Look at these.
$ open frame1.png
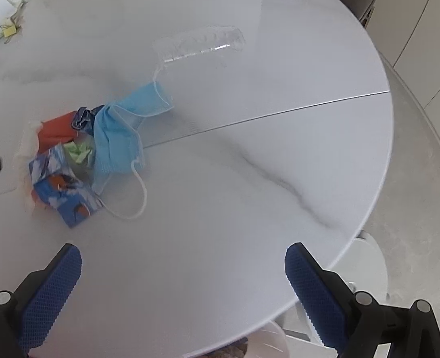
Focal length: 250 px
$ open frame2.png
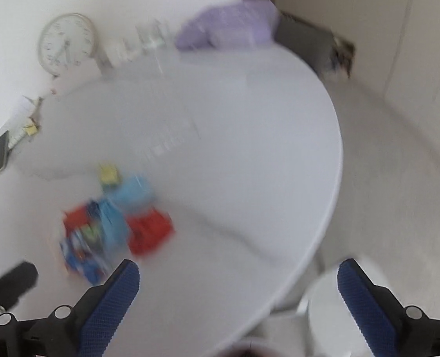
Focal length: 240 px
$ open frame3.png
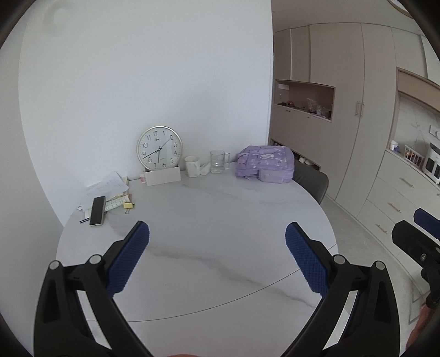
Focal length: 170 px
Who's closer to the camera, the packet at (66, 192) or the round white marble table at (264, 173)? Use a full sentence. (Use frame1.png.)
Weighing the packet at (66, 192) against the round white marble table at (264, 173) for camera distance, the nearer is the packet.
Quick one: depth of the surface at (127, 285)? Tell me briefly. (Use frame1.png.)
The surface at (127, 285) sits 23.0 cm from the camera.
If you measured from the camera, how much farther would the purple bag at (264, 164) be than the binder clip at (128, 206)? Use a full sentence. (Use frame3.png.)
Compared with the binder clip at (128, 206), the purple bag at (264, 164) is farther from the lens by 19.8 cm.
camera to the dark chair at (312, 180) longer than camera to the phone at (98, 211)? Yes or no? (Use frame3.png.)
yes
